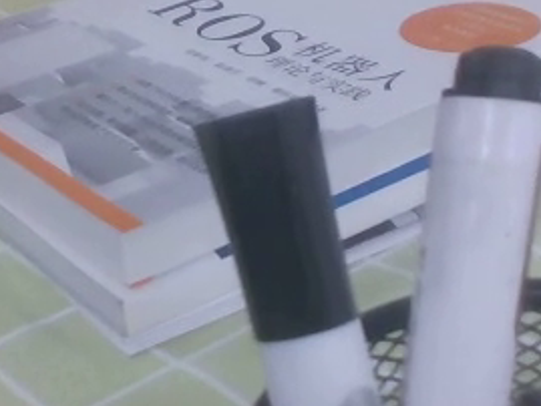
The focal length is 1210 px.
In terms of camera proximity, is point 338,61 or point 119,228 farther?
point 338,61

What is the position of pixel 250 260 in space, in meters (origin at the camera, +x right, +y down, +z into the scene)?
(-0.003, 0.008, 0.162)

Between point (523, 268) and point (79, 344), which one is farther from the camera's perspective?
point (79, 344)

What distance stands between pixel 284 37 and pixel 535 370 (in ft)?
0.930

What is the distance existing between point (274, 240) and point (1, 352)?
21.3 cm

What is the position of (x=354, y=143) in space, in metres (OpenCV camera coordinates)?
(0.027, -0.019, 0.390)

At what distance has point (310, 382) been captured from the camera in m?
0.162

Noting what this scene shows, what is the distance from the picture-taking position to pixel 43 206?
37.6 centimetres

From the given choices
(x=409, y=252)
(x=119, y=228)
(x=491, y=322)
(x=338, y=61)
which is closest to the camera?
(x=491, y=322)

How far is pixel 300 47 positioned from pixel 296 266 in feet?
0.988

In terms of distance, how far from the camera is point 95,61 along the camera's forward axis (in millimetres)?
454

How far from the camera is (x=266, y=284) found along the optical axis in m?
0.162

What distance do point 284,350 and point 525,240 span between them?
42 mm

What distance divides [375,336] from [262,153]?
1.75 inches

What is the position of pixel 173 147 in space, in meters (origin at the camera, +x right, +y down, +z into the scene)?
(-0.031, -0.018, 0.388)

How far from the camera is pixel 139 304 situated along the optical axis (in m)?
0.348

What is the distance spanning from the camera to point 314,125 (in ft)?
0.534

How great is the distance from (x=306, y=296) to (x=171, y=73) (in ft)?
0.945

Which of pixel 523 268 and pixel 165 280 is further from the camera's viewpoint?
pixel 165 280

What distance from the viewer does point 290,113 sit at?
0.161 m

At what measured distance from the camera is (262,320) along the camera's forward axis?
163mm

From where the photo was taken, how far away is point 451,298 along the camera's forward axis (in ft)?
0.584

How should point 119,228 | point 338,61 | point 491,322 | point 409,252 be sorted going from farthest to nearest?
1. point 338,61
2. point 409,252
3. point 119,228
4. point 491,322
